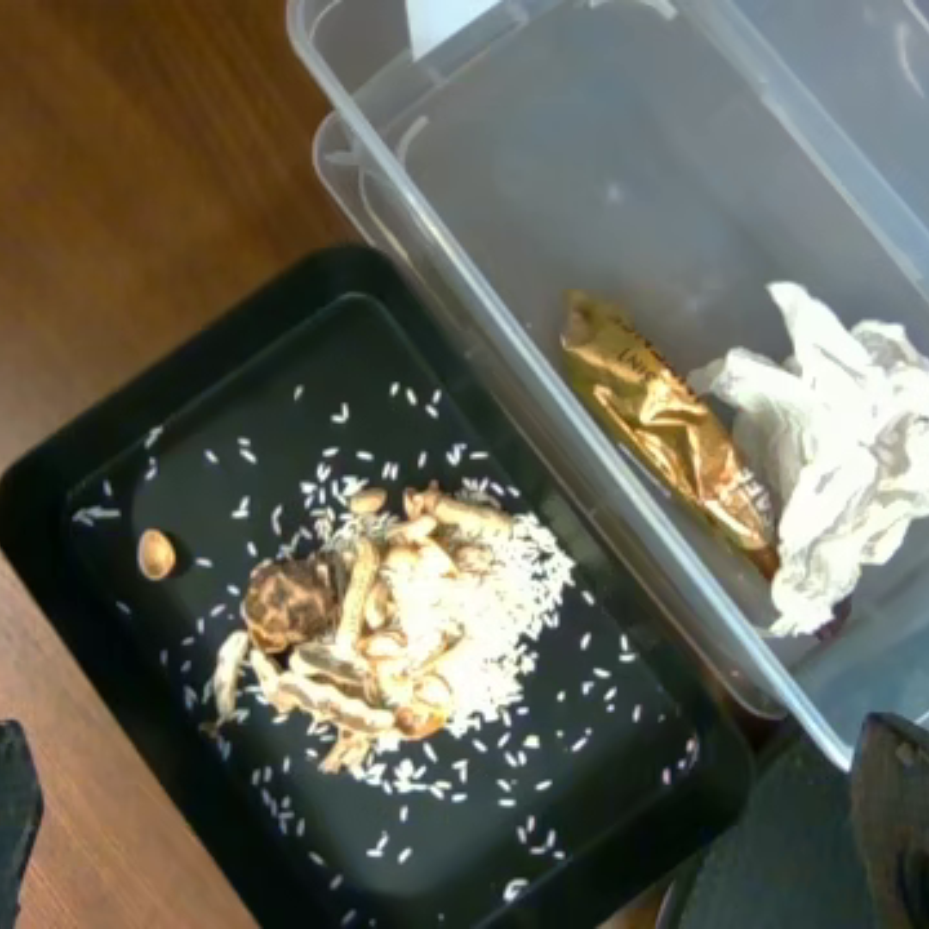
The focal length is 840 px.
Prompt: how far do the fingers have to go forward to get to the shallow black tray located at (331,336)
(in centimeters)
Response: Approx. 27.9 centimetres.

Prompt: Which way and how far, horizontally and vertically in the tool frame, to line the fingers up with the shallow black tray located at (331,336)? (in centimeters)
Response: 5.2 centimetres to the left; 3.7 centimetres down.

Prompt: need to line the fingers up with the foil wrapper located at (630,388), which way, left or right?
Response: Right.

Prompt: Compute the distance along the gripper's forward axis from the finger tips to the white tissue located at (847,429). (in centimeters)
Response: Approx. 21.7 centimetres.

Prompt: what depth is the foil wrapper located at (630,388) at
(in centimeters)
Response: Approx. 33.4 centimetres.

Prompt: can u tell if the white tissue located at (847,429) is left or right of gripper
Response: Right.

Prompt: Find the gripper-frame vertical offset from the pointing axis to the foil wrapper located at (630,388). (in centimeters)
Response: 4.7 centimetres down.

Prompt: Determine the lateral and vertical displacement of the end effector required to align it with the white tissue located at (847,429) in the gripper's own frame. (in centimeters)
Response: 14.8 centimetres to the right; 5.3 centimetres down.

